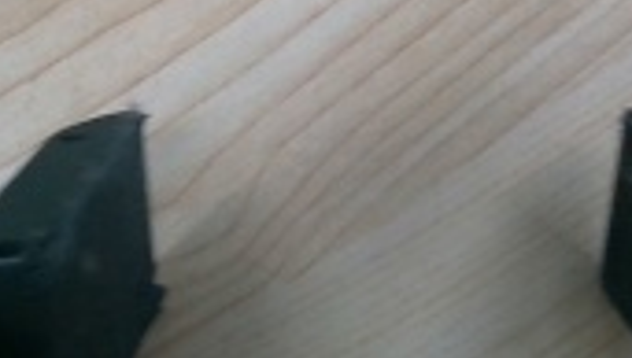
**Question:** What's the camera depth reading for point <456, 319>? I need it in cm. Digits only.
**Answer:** 10.3

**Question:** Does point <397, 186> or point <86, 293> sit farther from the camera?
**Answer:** point <397, 186>

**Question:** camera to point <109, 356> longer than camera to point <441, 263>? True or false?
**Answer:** false

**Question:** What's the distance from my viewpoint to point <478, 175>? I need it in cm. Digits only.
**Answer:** 11.3

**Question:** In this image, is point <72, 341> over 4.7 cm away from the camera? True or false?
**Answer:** true

